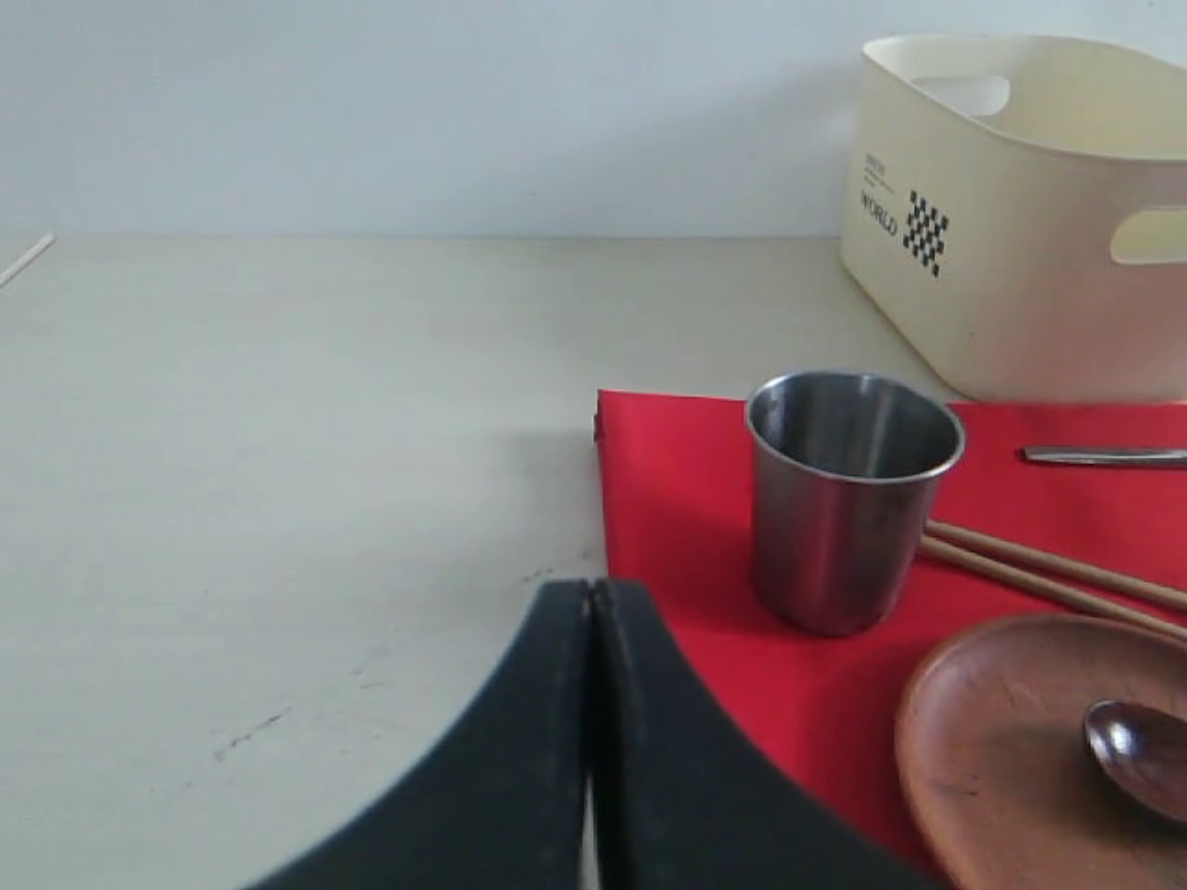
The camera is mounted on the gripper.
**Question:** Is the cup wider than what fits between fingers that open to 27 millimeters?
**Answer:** yes

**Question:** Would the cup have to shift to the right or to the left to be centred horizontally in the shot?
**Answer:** left

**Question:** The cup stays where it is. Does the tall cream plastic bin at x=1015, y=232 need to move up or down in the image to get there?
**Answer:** down

